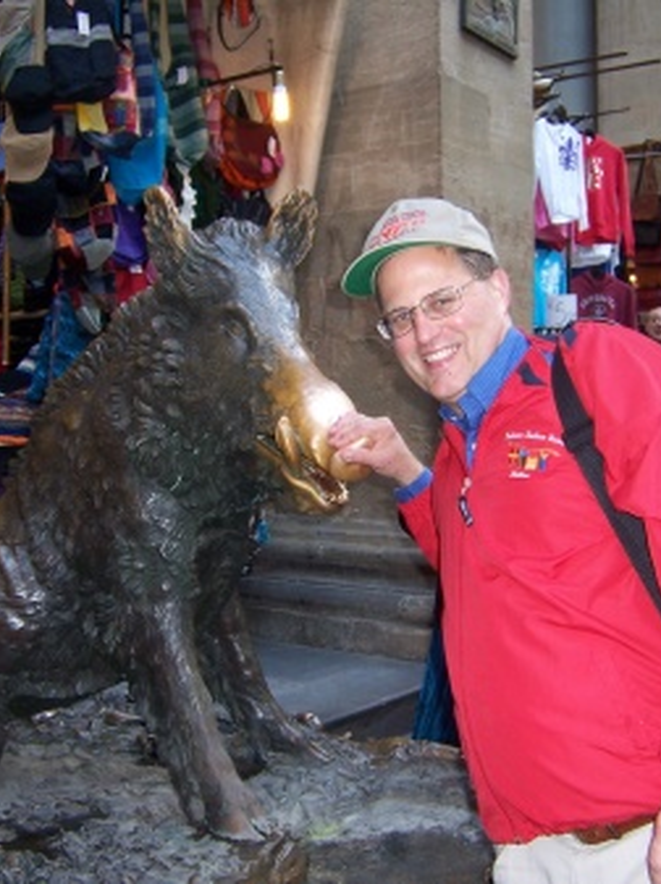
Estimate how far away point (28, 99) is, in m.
4.773
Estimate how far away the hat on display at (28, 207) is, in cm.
509.8
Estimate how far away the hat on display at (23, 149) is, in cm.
493.9
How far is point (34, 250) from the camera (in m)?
5.316
